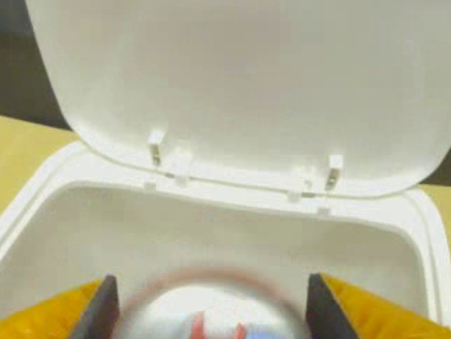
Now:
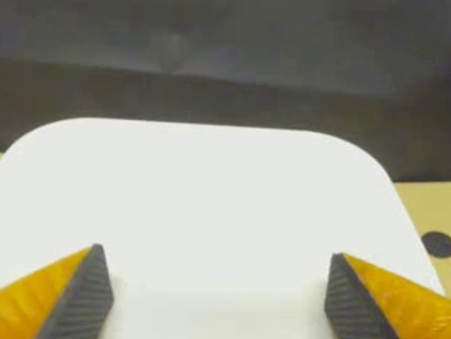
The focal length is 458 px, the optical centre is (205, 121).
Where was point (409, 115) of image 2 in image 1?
out of view
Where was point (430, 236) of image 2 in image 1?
out of view
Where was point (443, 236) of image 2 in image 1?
out of view
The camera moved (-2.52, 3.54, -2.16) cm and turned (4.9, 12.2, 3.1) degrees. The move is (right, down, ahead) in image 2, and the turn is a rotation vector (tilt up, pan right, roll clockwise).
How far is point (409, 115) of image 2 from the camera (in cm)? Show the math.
Same point in image 1: out of view, so can't triangulate
Depth ≈ 54.4 cm
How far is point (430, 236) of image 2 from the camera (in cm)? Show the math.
Same point in image 1: out of view, so can't triangulate
Depth ≈ 50.3 cm
